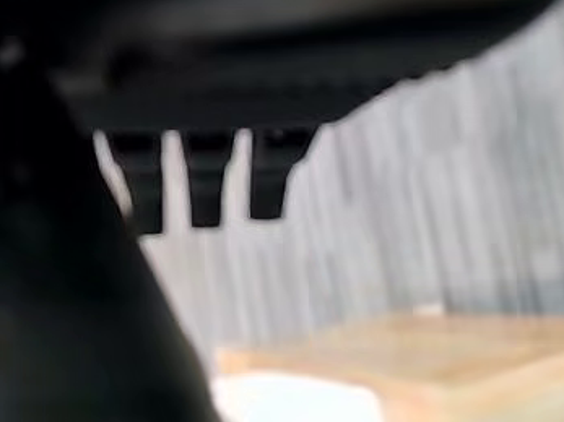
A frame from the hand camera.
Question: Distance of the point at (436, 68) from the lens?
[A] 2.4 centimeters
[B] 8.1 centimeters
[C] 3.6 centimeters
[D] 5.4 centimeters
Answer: B

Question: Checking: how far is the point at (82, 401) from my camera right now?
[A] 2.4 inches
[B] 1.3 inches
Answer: A

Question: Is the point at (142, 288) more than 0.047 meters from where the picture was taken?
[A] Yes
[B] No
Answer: A

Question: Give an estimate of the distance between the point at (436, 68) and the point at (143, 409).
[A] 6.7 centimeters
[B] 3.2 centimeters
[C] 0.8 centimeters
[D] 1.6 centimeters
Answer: A

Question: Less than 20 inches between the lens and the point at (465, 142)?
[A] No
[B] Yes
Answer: A

